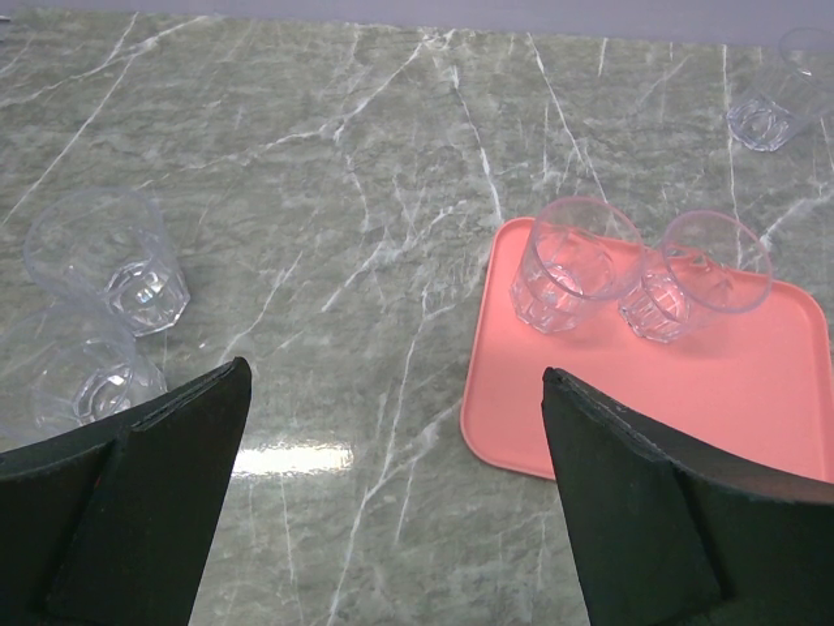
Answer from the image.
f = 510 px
Q1. left or right of the jaws: the tray seen at (743, 385)
A1. Going by the photo, right.

Q2. Guess how far the tray seen at (743, 385) is from the lens.
A2. The depth is 16.8in.

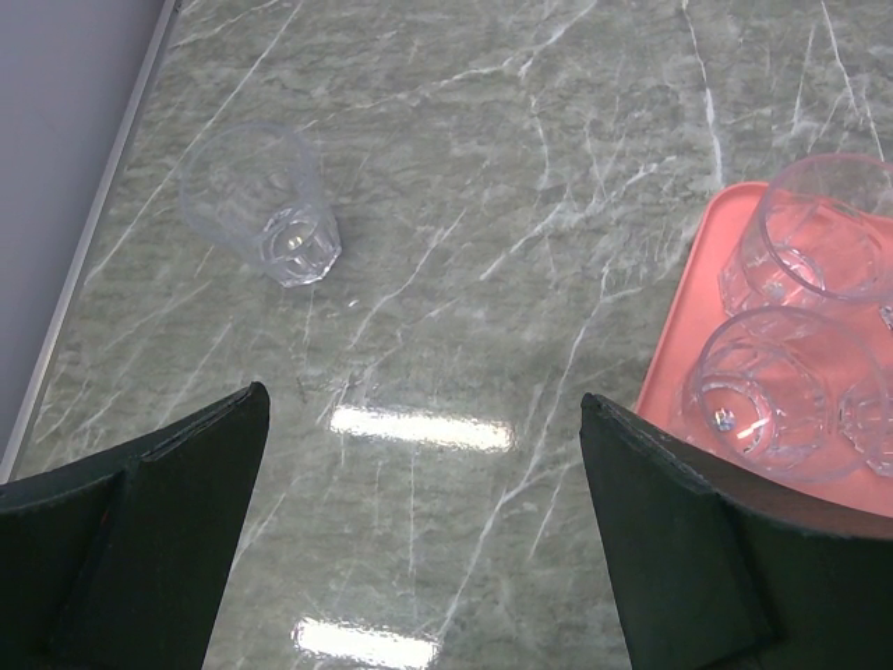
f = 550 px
Q3. left or right of the jaws: the tray seen at (695, 314)
A3. Going by the photo, right.

Q4. Guess how far the tray seen at (695, 314) is from the lens.
A4. The depth is 14.1in.

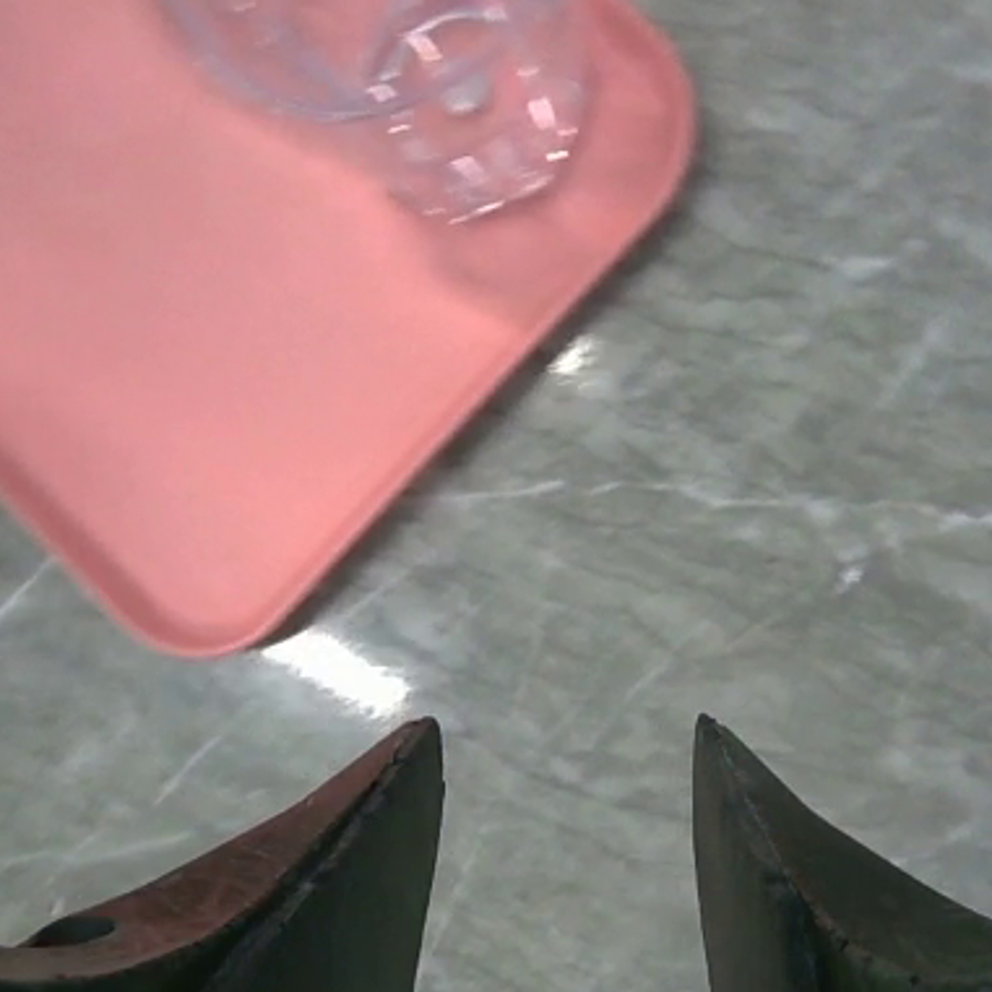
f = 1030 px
Q5. left or right of the jaws: the tray seen at (128, 285)
A5. Going by the photo, left.

Q6. Guess how far the tray seen at (128, 285) is from the lens.
A6. The depth is 11.8in.

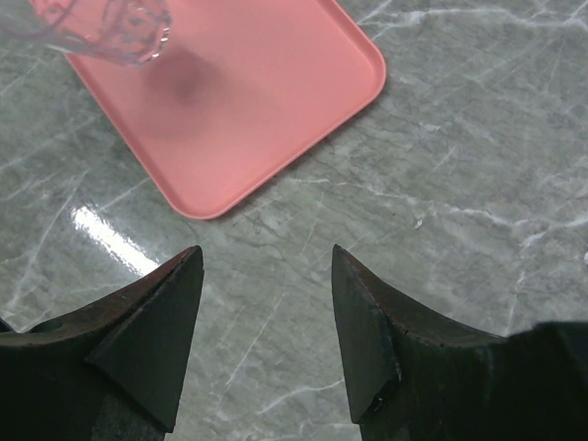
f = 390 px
Q7. Guess how far the tray seen at (265, 66) is from the lens.
A7. The depth is 13.7in.

